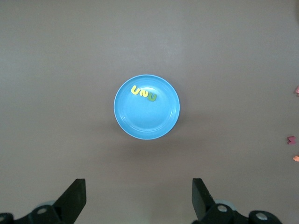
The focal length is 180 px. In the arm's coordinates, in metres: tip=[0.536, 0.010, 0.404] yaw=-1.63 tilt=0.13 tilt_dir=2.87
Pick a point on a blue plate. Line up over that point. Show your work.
Blue plate: at (140, 121)
Going straight down, the gripper lands at: (151, 106)
Gap right in the picture ≈ -0.034 m
Gap up in the picture ≈ -0.046 m
Picture right, in the arm's axes = (cos(yaw), sin(yaw)) = (cos(-1.63), sin(-1.63)) = (-0.059, -0.998)
Picture up, in the arm's axes = (-sin(yaw), cos(yaw)) = (0.998, -0.059)
Move = gap right * picture right + gap up * picture up = -0.034 * (-0.059, -0.998) + (-0.046) * (0.998, -0.059) = (-0.044, 0.037) m
New position = tip + move = (0.536, 0.010) + (-0.044, 0.037) = (0.492, 0.047) m
Length of the move = sqrt((-0.044)^2 + 0.037^2) = 0.057 m
Lined up before moving (within 0.02 m)? 0.057 >= 0.02, so no
